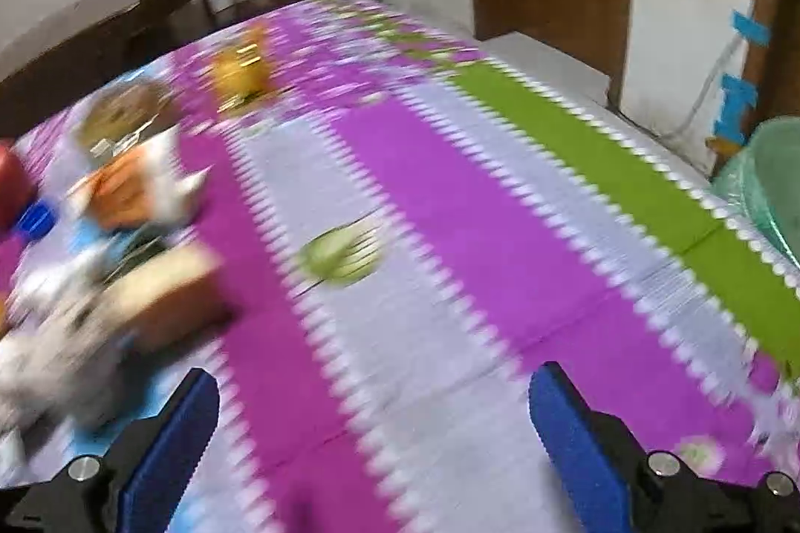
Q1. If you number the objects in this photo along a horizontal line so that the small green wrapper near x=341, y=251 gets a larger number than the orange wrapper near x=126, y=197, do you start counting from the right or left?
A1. left

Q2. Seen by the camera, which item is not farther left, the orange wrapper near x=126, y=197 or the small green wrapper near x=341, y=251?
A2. the small green wrapper

